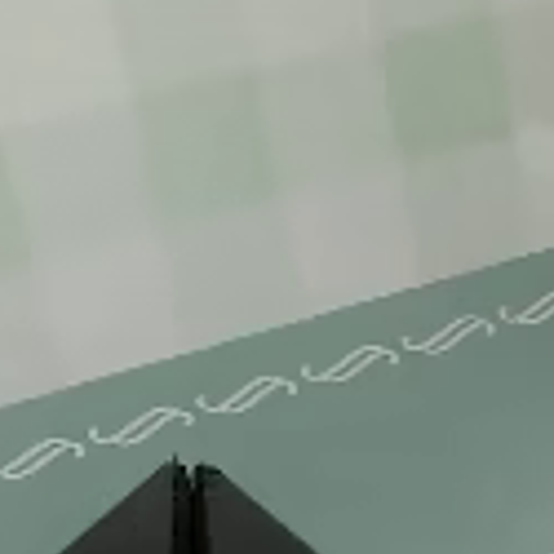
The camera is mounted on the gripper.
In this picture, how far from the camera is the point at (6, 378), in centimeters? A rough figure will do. Approx. 31 cm
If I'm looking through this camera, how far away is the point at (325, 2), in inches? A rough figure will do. Approx. 13 in
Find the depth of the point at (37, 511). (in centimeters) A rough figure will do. Approx. 32 cm
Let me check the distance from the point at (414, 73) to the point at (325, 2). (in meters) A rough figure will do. Approx. 0.04 m
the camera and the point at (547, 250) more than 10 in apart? Yes
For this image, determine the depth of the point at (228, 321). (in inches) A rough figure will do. Approx. 13 in
